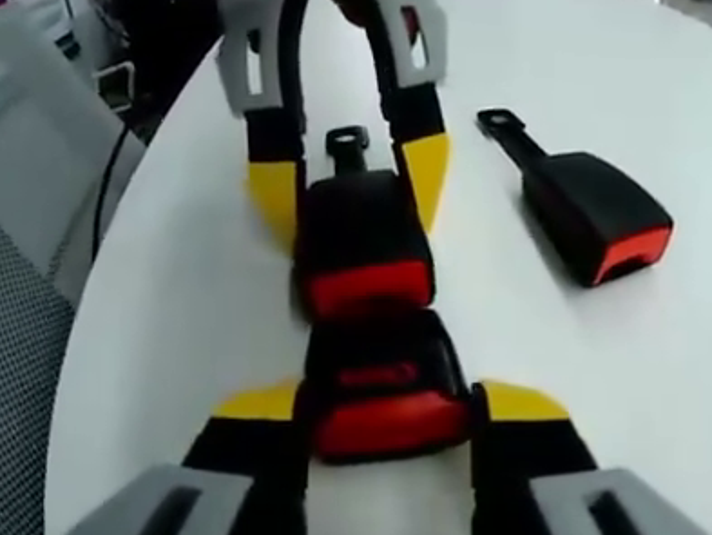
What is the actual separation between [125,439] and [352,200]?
143 mm

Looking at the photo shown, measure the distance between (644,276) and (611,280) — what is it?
0.071 feet

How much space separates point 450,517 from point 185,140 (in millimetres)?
309

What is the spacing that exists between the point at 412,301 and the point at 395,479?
0.064 meters

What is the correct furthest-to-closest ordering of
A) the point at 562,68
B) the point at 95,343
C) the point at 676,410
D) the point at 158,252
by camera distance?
the point at 562,68 → the point at 158,252 → the point at 95,343 → the point at 676,410

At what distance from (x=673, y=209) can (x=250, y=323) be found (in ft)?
0.778

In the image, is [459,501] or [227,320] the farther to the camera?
[227,320]

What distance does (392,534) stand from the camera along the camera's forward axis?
0.100 m

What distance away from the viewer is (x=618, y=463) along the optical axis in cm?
9.8

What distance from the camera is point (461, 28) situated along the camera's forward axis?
408mm

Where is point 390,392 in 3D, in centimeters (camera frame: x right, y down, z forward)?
(1.0, 3.7, 10.8)

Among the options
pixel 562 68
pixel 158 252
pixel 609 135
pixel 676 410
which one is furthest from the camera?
pixel 562 68

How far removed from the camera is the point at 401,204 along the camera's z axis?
0.158 m

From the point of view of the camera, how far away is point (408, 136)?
152 mm

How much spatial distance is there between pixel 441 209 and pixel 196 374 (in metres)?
0.141

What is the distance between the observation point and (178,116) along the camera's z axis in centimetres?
31.8

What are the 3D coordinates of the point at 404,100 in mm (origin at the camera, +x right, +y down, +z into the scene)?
(20, -68, 145)

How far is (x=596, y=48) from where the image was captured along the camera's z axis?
0.349 metres

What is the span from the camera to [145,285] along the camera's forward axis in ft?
0.595

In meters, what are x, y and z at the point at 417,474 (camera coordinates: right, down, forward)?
(0.019, 0.069, 0.112)

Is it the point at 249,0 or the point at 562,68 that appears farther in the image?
the point at 562,68

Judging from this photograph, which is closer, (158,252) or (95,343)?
(95,343)

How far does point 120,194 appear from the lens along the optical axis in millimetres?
259
